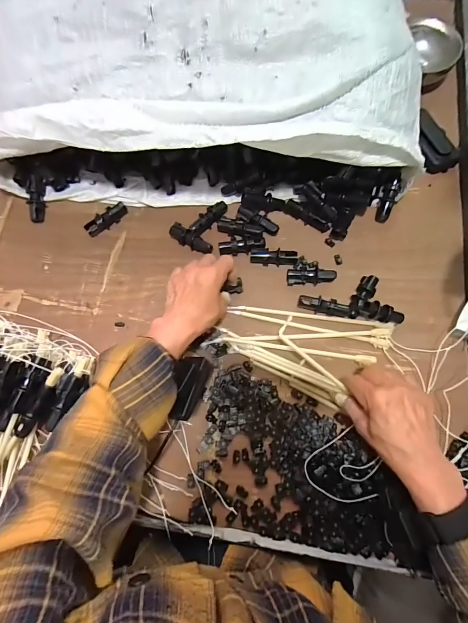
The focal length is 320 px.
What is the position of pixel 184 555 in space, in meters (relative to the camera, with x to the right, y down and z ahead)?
(-0.054, 0.270, 0.354)

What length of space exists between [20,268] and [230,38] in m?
0.419

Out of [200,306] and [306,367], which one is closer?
[200,306]

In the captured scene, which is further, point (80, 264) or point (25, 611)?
point (80, 264)

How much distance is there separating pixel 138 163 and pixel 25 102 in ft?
0.512

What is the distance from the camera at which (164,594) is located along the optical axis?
0.711 feet

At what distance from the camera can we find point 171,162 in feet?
1.537

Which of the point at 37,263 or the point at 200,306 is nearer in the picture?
the point at 200,306

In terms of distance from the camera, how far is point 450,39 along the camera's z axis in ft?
1.596

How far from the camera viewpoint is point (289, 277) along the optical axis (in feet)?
1.481

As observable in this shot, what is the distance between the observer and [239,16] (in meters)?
0.381

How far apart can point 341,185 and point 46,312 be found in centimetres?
45.5

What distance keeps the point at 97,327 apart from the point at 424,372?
0.443 metres

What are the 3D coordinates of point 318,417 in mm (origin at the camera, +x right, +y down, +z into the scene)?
(108, 135, 409)

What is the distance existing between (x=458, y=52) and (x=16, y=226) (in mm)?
720

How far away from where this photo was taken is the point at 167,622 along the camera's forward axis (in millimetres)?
198

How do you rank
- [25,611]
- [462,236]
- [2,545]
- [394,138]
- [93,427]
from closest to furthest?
[25,611]
[2,545]
[93,427]
[394,138]
[462,236]

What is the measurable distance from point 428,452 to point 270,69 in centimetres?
46.9

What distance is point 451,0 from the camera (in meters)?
0.572

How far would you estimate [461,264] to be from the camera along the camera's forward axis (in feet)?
1.496

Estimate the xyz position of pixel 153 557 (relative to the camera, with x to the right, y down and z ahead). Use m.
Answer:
(-0.090, 0.275, 0.357)

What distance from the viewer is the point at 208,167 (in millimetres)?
499

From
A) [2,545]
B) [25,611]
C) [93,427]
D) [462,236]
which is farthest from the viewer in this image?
[462,236]
